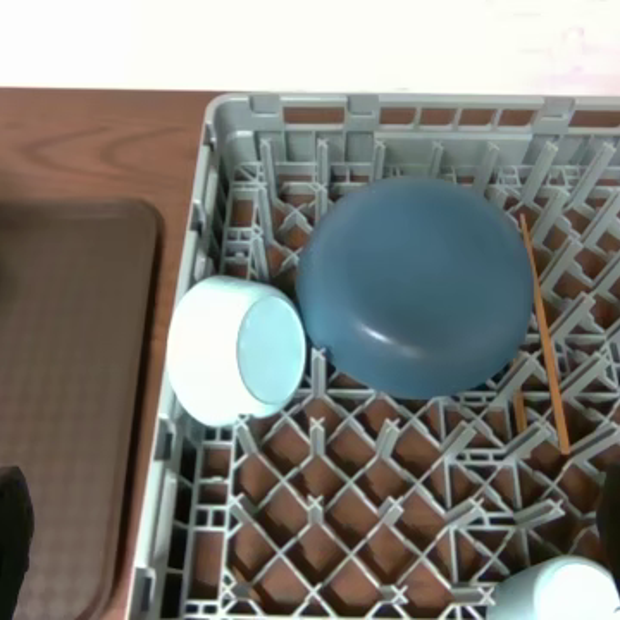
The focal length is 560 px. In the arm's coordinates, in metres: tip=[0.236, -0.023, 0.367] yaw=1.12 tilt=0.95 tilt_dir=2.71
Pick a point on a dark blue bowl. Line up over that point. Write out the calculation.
Dark blue bowl: at (414, 272)
Where the gripper would land: (327, 602)
Offset right in the image ≈ 0.068 m
Offset up in the image ≈ 0.224 m
Image right, in the arm's axes = (cos(yaw), sin(yaw)) = (cos(1.12), sin(1.12)) = (0.436, 0.900)
Image up, in the arm's axes = (-sin(yaw), cos(yaw)) = (-0.900, 0.436)
Move = offset right × image right + offset up × image up = 0.068 × (0.436, 0.900) + 0.224 × (-0.900, 0.436) = (-0.172, 0.159) m
Target = tip + move = (0.236, -0.023) + (-0.172, 0.159) = (0.064, 0.136) m
Distance to move = √((-0.172)² + 0.159²) = 0.234 m
Lined up to begin with (within 0.02 m)? 0.234 ≥ 0.02, so no
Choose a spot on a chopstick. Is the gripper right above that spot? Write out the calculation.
Chopstick: at (558, 407)
Where the gripper would land: (327, 602)
Offset right in the image ≈ 0.193 m
Offset up in the image ≈ 0.146 m
Image right, in the arm's axes = (cos(yaw), sin(yaw)) = (cos(1.12), sin(1.12)) = (0.436, 0.900)
Image up, in the arm's axes = (-sin(yaw), cos(yaw)) = (-0.900, 0.436)
Move = offset right × image right + offset up × image up = 0.193 × (0.436, 0.900) + 0.146 × (-0.900, 0.436) = (-0.047, 0.237) m
Target = tip + move = (0.236, -0.023) + (-0.047, 0.237) = (0.189, 0.214) m
Distance to move = √((-0.047)² + 0.237²) = 0.242 m
Lined up (within 0.02 m)? 0.242 ≥ 0.02, so no
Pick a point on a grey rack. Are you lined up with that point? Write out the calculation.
Grey rack: at (360, 507)
Where the gripper would land: (327, 602)
Offset right in the image ≈ 0.027 m
Offset up in the image ≈ 0.069 m
Image right, in the arm's axes = (cos(yaw), sin(yaw)) = (cos(1.12), sin(1.12)) = (0.436, 0.900)
Image up, in the arm's axes = (-sin(yaw), cos(yaw)) = (-0.900, 0.436)
Move = offset right × image right + offset up × image up = 0.027 × (0.436, 0.900) + 0.069 × (-0.900, 0.436) = (-0.050, 0.054) m
Target = tip + move = (0.236, -0.023) + (-0.050, 0.054) = (0.186, 0.031) m
Distance to move = √((-0.050)² + 0.054²) = 0.074 m
Lined up (within 0.02 m)? 0.074 ≥ 0.02, so no
